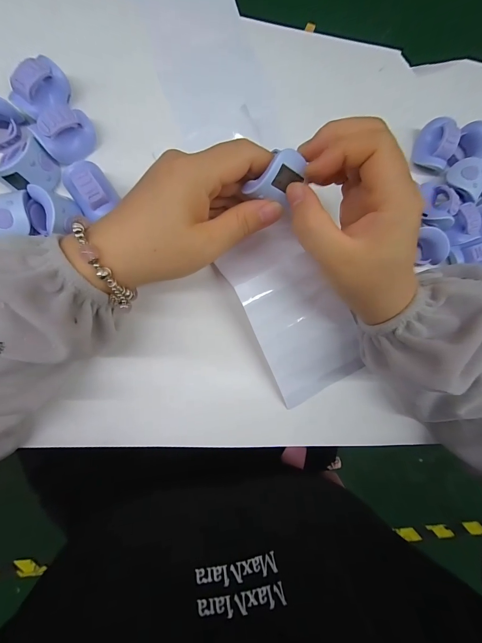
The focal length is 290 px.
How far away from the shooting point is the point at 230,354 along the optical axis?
0.866 feet

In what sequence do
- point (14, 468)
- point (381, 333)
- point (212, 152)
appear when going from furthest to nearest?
point (14, 468), point (381, 333), point (212, 152)

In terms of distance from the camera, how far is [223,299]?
255 mm

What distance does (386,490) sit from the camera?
1080 millimetres

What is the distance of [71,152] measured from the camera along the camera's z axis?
0.22m

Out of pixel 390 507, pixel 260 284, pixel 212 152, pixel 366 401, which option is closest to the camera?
pixel 212 152

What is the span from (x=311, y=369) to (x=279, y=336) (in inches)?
1.70

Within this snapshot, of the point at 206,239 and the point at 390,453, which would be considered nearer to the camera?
the point at 206,239

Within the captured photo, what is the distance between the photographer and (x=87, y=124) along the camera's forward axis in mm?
223

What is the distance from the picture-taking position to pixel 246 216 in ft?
0.61

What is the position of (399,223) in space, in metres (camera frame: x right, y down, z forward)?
(0.091, -0.056, 0.167)

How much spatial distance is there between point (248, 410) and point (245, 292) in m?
0.11

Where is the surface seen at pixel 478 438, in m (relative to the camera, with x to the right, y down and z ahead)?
(0.184, 0.091, 0.227)

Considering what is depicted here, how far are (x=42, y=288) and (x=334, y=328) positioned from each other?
209mm

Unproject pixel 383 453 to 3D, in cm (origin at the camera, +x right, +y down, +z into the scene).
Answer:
(53.4, 49.4, 109.8)

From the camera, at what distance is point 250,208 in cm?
18.7

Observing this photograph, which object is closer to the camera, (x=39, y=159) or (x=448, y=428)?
(x=39, y=159)

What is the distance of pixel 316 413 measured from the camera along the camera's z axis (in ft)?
0.87

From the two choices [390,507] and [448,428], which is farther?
[390,507]

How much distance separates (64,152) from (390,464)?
4.212 ft

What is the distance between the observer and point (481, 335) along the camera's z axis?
178mm

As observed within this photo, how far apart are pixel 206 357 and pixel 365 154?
0.622 ft

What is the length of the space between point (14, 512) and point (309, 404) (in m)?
0.40
